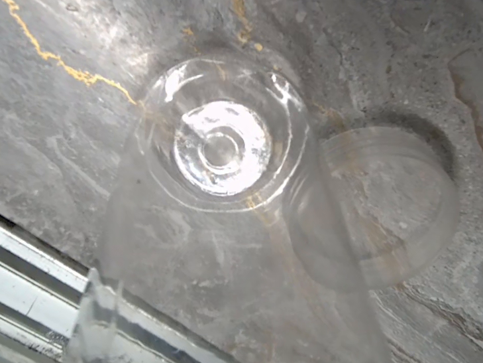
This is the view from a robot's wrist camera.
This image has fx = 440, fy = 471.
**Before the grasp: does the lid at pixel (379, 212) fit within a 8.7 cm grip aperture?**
Yep.

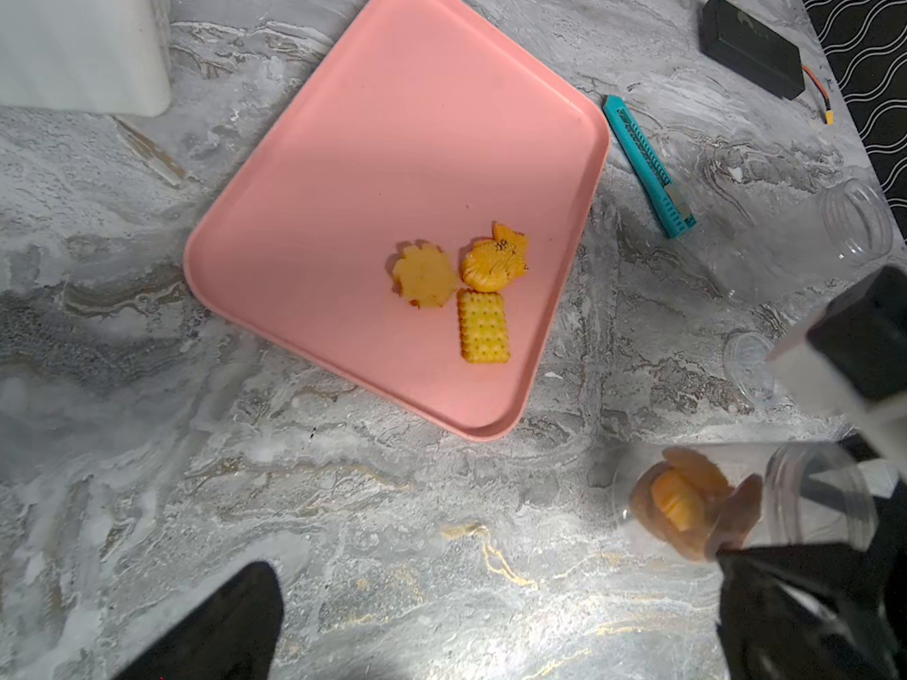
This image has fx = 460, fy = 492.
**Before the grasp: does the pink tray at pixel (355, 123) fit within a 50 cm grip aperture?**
Yep.

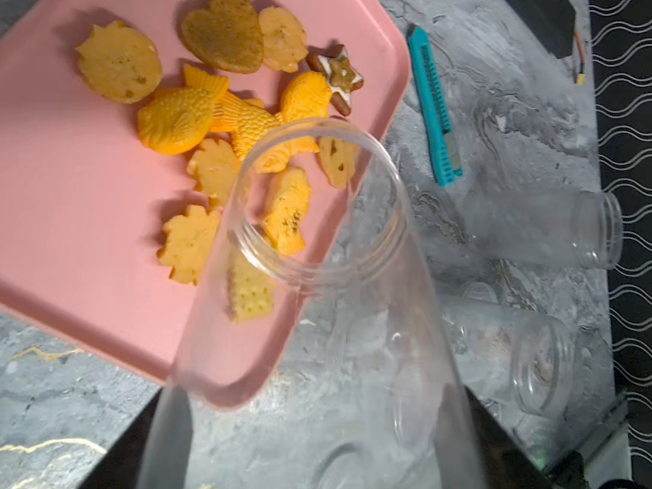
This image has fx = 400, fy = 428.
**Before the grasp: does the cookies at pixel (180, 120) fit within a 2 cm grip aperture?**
Nope.

